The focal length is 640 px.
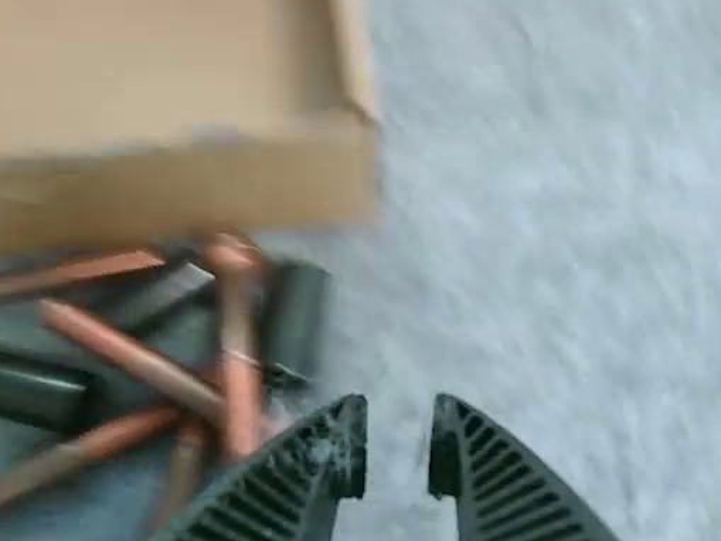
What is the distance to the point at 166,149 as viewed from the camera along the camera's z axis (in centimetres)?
16.7

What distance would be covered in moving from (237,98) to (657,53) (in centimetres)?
16.0

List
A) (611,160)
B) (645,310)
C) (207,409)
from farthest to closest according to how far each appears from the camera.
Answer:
(611,160)
(645,310)
(207,409)

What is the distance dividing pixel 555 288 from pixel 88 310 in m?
0.139

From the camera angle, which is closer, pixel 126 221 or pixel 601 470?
pixel 601 470

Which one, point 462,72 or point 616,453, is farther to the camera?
point 462,72

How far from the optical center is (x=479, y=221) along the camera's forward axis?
214 mm

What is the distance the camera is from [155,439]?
7.37 inches

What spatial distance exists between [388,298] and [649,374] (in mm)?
84

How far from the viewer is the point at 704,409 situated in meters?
0.184

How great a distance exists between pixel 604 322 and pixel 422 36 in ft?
0.425

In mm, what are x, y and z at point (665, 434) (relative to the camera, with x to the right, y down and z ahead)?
(90, 48, 181)

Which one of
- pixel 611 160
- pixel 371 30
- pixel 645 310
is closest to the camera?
pixel 645 310

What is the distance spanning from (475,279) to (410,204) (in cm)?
3.5

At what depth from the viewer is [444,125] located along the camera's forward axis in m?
0.230

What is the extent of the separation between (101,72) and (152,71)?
18 millimetres

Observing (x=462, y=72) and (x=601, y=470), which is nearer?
(x=601, y=470)

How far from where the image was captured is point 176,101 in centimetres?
23.6

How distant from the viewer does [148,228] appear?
204 millimetres

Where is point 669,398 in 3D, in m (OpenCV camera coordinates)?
(0.093, 0.039, 0.186)

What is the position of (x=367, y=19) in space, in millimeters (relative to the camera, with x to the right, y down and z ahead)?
(3, -97, 252)

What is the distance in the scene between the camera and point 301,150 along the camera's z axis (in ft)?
0.568

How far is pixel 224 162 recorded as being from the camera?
0.174 meters
